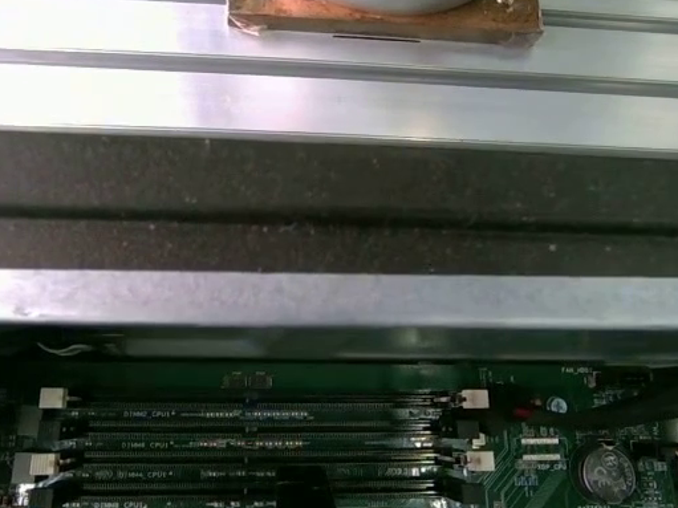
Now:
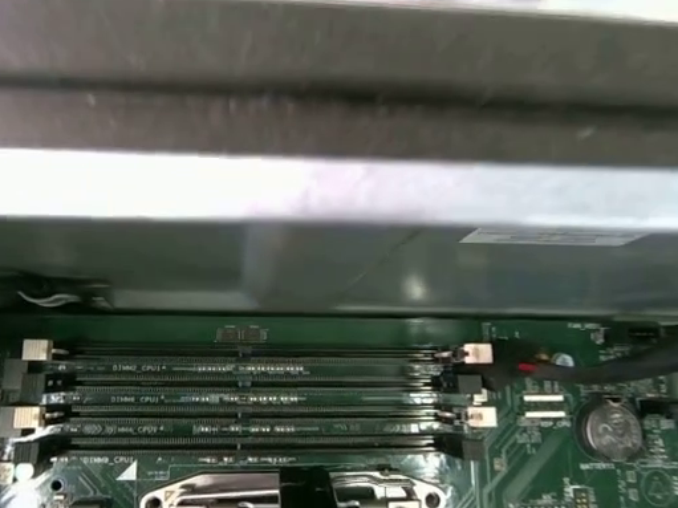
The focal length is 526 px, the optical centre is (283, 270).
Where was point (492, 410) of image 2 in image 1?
[490, 454]
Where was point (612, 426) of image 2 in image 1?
[607, 469]
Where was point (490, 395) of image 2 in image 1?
[488, 440]
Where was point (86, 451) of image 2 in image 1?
[97, 496]
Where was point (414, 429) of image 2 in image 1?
[415, 472]
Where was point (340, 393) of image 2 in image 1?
[343, 437]
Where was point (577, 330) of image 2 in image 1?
[570, 375]
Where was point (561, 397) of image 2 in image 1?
[557, 440]
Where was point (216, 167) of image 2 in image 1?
[253, 282]
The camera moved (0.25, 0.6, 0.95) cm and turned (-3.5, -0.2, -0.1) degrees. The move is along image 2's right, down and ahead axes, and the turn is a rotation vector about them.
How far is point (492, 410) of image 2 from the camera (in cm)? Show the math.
Match in image 1: (490, 454)
Lens distortion: small
Without the rotation = (490, 454) rotated by (3.5, 0.2, 0.1) degrees = (488, 419)
Disparity in y = 419 - 410 = 9 px, too small to triangulate
Depth ≈ 17.0 cm
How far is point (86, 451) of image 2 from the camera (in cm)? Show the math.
Match in image 1: (97, 496)
Lens distortion: small
Without the rotation = (97, 496) rotated by (3.5, 0.2, 0.1) degrees = (103, 458)
Disparity in x = 103 - 86 = 17 px
Pixels from centre = 103 - 283 = -180 px
Depth = (focal length · move right - pixels from centre · move ahead) / disparity = (526 · 0.25 - (-180) · 0.95) / 17 = (131.5 - (-171)) / 17 = 302.5 / 17 = 17.8 cm
